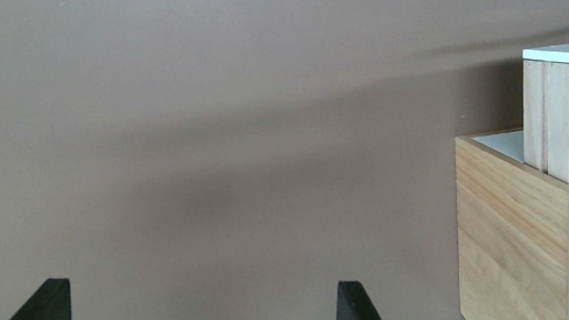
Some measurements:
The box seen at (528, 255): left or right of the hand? Right!
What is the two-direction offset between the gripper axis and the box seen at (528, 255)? Move the gripper 29.9 centimetres right and 9.5 centimetres down.
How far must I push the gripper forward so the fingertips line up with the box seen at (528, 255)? Something like 26.8 centimetres.
